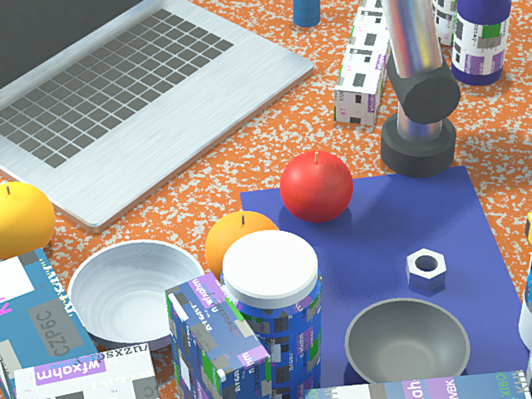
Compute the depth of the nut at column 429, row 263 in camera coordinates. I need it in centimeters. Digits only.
107.1
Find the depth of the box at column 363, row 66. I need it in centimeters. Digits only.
123.0
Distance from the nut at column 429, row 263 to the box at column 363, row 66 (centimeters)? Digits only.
25.4
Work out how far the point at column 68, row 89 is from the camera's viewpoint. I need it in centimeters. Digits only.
126.6
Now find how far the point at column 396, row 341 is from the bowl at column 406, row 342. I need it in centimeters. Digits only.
0.8
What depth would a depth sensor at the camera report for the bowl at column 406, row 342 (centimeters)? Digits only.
101.0
